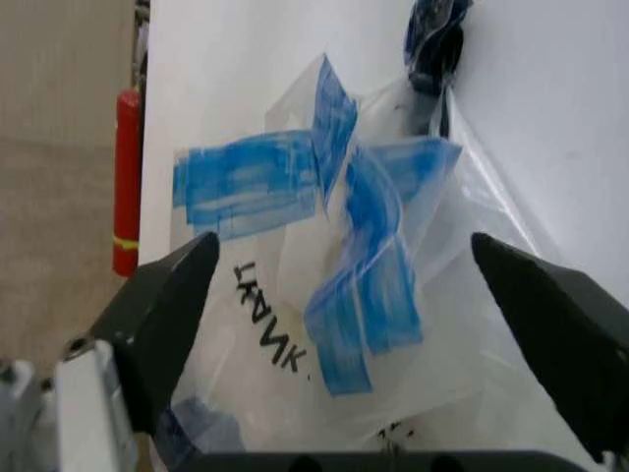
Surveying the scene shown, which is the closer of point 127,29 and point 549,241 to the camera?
point 549,241

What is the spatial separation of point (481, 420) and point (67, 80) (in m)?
2.23

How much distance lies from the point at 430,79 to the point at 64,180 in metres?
1.66

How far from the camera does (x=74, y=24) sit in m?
1.71

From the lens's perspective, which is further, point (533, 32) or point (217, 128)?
point (217, 128)

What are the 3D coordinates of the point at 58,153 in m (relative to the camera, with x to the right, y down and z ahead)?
(-1.319, -0.322, 1.650)

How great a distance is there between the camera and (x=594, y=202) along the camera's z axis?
23.1cm

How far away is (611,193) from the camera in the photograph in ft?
0.74

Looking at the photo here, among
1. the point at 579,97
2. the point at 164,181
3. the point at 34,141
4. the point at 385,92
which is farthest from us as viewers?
the point at 34,141

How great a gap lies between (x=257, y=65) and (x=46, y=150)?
5.639 feet

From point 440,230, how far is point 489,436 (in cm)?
13.5

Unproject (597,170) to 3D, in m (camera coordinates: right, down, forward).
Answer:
(0.207, -0.036, 0.230)

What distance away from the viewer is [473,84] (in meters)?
0.28

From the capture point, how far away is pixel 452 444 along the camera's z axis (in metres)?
0.29

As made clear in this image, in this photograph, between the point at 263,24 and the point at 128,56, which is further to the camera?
the point at 128,56

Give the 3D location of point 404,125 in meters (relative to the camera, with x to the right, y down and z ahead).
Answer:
(0.094, -0.084, 0.322)

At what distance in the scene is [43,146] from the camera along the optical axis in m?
1.67

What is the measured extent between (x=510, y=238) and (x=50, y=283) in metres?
1.09

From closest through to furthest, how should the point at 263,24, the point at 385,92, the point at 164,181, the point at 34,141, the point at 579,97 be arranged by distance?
the point at 579,97 < the point at 385,92 < the point at 263,24 < the point at 164,181 < the point at 34,141

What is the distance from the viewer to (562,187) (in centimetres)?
24.4

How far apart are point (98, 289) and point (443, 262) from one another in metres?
0.98

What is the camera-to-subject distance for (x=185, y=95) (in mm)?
685

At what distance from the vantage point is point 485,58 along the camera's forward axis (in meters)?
0.28
